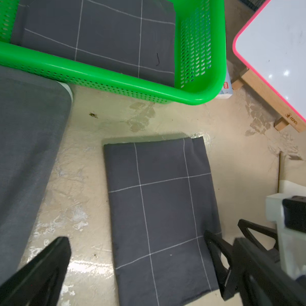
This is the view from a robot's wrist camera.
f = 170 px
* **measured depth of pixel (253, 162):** 37.4 cm
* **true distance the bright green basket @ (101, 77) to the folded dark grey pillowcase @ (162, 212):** 20.0 cm
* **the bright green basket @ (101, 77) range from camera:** 18.8 cm
